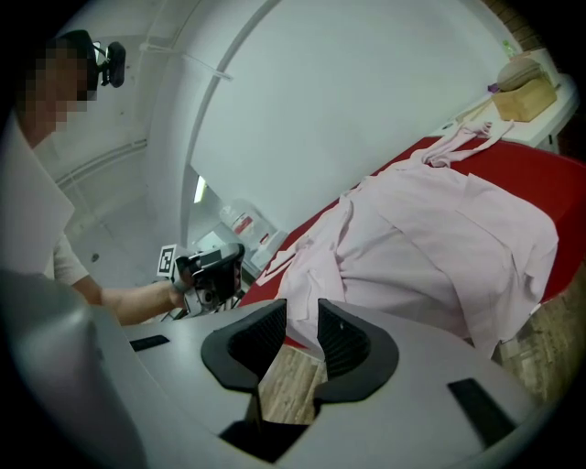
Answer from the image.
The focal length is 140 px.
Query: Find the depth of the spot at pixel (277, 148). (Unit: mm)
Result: About 853 millimeters.
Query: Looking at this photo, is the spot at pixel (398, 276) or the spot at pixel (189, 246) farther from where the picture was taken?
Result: The spot at pixel (189, 246).
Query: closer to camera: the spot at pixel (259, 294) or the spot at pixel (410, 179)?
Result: The spot at pixel (410, 179).
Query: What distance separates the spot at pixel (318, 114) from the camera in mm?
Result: About 647 millimeters.
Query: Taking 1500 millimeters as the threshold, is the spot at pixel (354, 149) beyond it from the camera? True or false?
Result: False.
